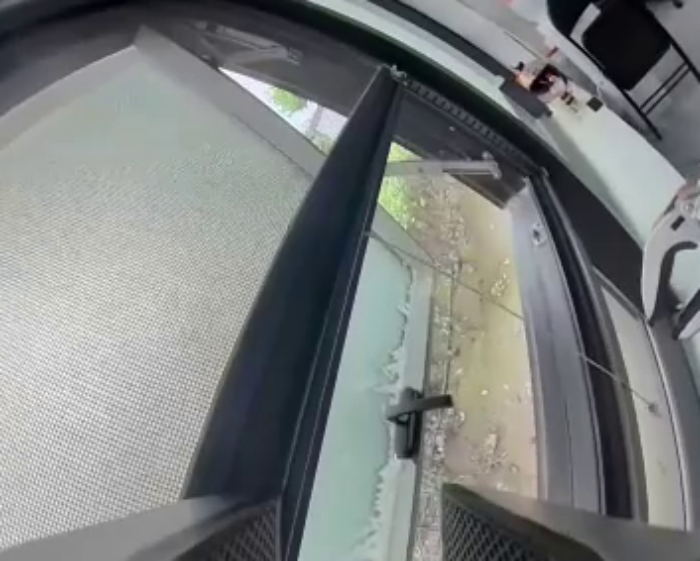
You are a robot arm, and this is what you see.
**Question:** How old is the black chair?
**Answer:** The photo can't tell me how old the chair is.

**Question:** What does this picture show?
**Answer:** A wide-angle view of an open, dark-framed window with a black handle, a mesh-like panel on the left, and bare ground and some greenery outside.

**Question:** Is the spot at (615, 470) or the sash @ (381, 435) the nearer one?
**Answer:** the spot at (615, 470)

